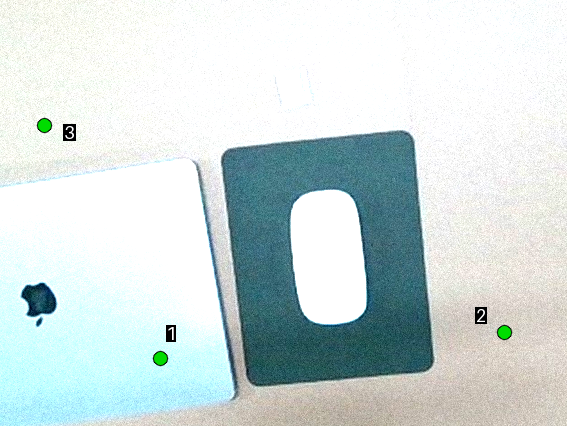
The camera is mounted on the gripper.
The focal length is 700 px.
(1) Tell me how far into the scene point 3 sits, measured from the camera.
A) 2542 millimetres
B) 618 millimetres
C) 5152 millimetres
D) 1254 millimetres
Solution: B) 618 millimetres
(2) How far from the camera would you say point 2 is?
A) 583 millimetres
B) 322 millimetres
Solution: A) 583 millimetres
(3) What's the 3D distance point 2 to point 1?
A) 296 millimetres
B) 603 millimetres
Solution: A) 296 millimetres
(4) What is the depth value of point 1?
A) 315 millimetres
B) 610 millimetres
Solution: B) 610 millimetres
